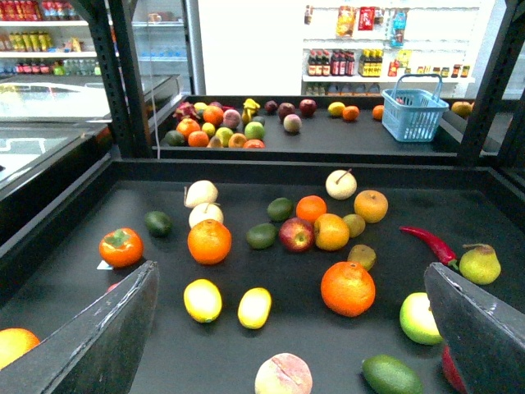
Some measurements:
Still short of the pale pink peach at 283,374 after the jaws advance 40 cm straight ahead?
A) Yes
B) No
B)
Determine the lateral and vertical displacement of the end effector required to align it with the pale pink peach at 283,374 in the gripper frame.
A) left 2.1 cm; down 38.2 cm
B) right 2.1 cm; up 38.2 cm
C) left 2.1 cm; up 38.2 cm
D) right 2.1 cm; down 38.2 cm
D)
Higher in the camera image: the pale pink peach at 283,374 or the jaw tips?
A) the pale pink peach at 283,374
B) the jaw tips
B)
